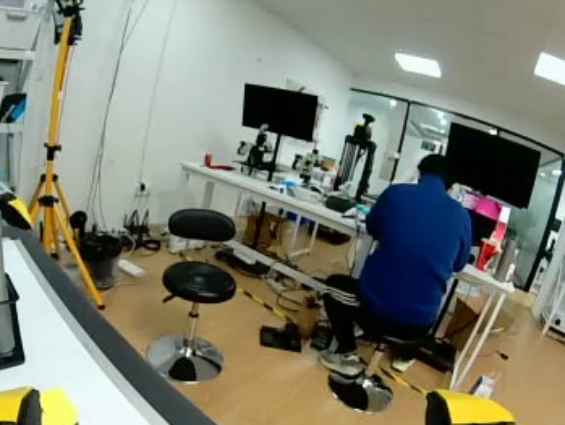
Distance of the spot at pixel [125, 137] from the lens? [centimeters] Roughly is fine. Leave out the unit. 268
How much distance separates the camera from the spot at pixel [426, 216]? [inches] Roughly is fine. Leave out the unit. 53
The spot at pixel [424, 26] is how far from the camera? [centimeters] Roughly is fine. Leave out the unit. 300
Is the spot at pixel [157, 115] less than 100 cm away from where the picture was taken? No.
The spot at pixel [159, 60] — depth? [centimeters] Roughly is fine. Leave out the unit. 273
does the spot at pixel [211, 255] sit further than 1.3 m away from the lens Yes.
